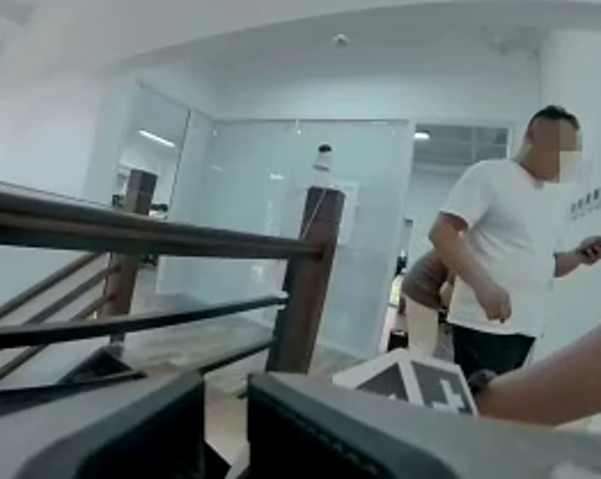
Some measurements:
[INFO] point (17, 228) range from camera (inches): 15.4
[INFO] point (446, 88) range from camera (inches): 124.6
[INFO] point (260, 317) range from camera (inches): 146.6
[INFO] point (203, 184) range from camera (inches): 166.4
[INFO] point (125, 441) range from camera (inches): 2.7
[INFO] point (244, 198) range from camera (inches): 158.1
